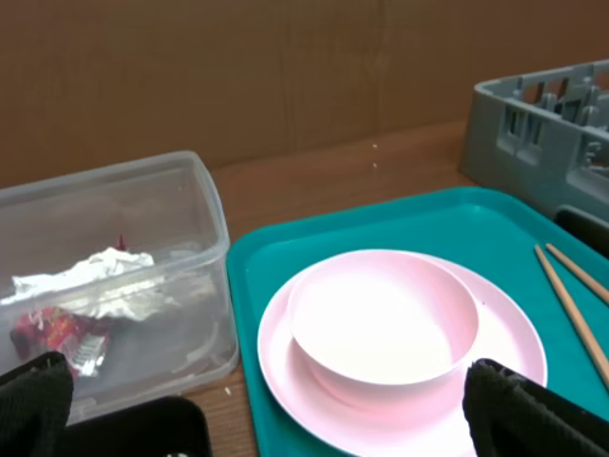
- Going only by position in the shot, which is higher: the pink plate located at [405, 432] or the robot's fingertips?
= the robot's fingertips
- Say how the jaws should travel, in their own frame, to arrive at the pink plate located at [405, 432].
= right: 8.0 cm, down: 14.0 cm, forward: 9.3 cm
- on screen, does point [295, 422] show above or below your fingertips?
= below
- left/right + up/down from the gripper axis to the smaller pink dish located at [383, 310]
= right: 8.8 cm, down: 12.3 cm
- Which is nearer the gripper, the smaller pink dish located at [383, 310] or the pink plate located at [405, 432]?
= pink plate
